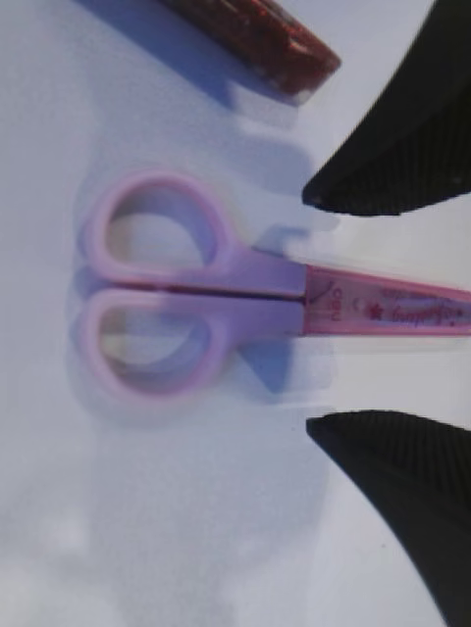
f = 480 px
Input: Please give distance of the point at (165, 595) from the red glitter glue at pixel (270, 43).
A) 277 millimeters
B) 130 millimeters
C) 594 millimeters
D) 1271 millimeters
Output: B
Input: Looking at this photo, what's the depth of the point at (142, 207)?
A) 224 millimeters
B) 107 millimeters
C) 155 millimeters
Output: B
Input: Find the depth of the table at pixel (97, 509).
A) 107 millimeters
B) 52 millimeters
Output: A
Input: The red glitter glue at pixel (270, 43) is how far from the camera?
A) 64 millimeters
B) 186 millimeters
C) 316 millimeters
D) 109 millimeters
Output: D
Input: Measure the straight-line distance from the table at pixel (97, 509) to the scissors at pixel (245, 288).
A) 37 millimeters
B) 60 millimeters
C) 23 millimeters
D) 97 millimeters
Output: B
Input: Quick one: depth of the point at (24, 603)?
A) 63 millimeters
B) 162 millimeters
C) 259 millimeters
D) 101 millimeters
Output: D
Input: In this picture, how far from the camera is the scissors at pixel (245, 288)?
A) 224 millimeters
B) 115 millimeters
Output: B
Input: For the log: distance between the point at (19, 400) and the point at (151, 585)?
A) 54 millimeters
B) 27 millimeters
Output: A
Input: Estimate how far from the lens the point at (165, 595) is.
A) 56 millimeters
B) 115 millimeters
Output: B
